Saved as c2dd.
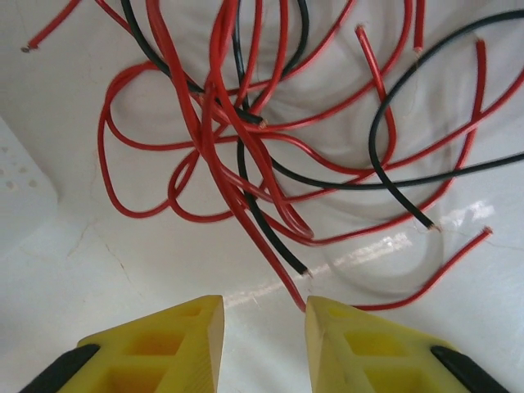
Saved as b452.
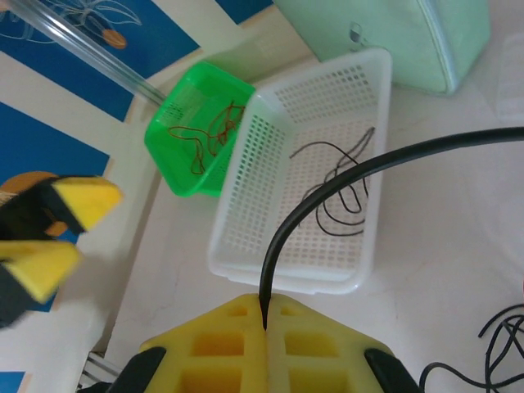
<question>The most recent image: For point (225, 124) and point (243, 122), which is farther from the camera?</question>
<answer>Point (225, 124).</answer>
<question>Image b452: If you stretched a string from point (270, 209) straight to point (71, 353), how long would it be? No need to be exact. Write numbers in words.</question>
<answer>Six hundred nineteen millimetres.</answer>
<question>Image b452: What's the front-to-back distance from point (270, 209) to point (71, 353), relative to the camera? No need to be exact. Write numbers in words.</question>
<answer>One hundred eighty-six millimetres.</answer>
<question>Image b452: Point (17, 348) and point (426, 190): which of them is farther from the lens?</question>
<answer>Point (17, 348).</answer>
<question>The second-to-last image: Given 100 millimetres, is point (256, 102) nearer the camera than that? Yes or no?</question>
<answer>No.</answer>
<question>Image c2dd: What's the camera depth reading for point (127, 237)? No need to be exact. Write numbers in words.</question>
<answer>Two hundred six millimetres.</answer>
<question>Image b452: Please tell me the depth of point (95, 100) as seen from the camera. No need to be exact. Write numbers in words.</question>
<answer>Eight hundred fifty-nine millimetres.</answer>
